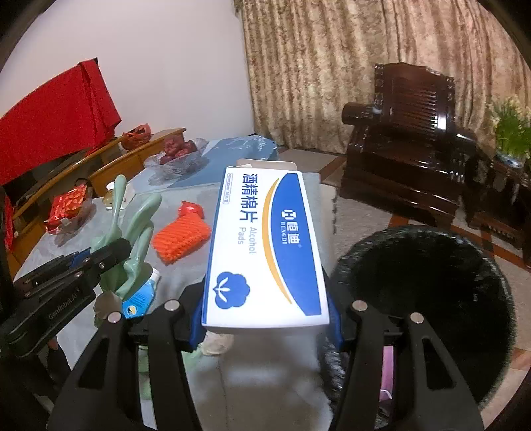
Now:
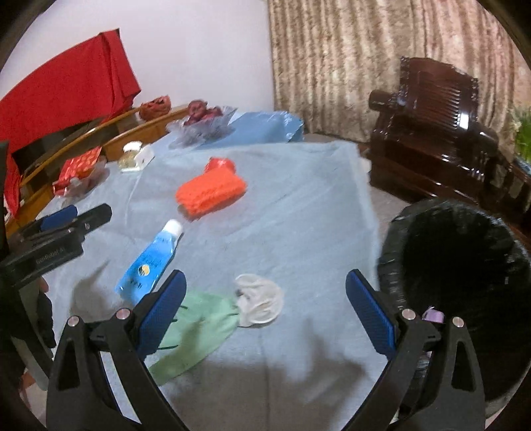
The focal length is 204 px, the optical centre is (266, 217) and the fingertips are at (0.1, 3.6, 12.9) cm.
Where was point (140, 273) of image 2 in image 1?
[129, 312]
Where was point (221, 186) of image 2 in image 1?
[190, 234]
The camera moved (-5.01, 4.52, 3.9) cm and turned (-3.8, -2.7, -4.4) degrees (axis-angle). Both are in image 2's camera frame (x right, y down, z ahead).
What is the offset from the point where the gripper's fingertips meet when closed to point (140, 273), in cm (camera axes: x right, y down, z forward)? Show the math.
Match in image 1: (129, 312)
Lens distortion: too large to triangulate
Depth: about 21.8 cm
Right of the camera: about -16.0 cm
Down from the camera: about 7.1 cm
From the fingertips = (right, down, depth) - fingertips = (-16.0, 7.1, 21.8) - (0.1, 3.6, 12.9) = (-16.1, 3.5, 8.9) cm
If I closed now, would that point be between the fingertips? no
